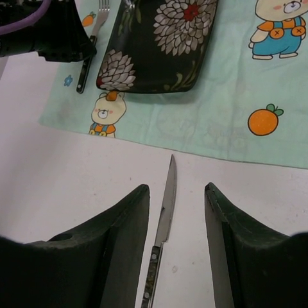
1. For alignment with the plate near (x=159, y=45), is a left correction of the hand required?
yes
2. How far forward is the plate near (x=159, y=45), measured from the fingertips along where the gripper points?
Still 31.0 cm.
